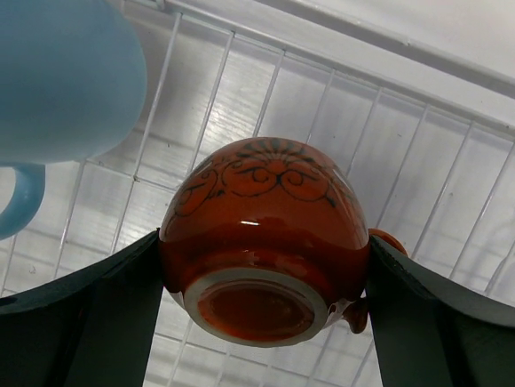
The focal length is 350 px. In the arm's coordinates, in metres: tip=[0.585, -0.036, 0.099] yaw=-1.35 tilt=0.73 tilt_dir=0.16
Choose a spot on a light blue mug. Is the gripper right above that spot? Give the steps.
Light blue mug: pixel (72, 64)
Going straight down, the gripper lands at: (267, 241)
Error right in the picture: about -0.067 m
Error up in the picture: about 0.067 m
Picture right, in the arm's axes = (cos(yaw), sin(yaw)) = (cos(-1.35), sin(-1.35)) = (0.219, -0.976)
Picture up, in the arm's axes = (-sin(yaw), cos(yaw)) = (0.976, 0.219)
Move = error right * picture right + error up * picture up = -0.067 * (0.219, -0.976) + 0.067 * (0.976, 0.219) = (0.051, 0.080) m
New position = tip + move = (0.585, -0.036) + (0.051, 0.080) = (0.636, 0.044) m
Distance to move = sqrt(0.051^2 + 0.080^2) = 0.095 m
Lined up (within 0.02 m)? 0.095 >= 0.02, so no
